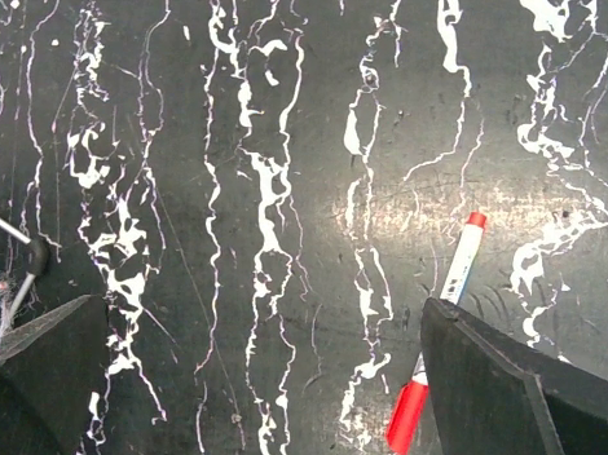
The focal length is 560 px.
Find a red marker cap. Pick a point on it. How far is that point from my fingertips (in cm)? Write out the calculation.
Where the fingertips would meet: pixel (259, 310), depth: about 14.9 cm
Red marker cap: pixel (415, 392), depth: about 31.2 cm
Forward = object depth - fingertip depth = 31.2 - 14.9 = 16.3 cm
Right of the fingertips: about 7.8 cm
Down from the fingertips: about 6.5 cm
Straight-line distance = sqrt(forward^2 + right^2 + down^2) = sqrt(16.3^2 + 7.8^2 + 6.5^2) = 19.2 cm
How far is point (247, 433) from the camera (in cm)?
34.6
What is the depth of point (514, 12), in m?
0.318
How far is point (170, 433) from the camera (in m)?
0.359
